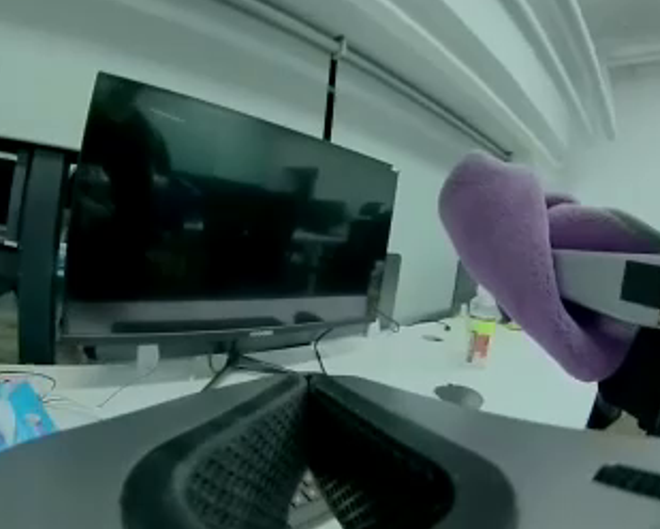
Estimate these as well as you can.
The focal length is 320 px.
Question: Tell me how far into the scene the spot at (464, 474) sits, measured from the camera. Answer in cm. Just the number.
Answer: 5.8

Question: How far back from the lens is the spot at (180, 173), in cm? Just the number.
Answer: 44.2

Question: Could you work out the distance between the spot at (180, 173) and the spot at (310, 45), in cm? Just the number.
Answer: 97.4

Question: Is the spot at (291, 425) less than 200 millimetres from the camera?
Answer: Yes

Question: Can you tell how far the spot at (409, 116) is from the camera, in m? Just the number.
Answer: 1.508

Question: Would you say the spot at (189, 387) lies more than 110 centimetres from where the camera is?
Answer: No

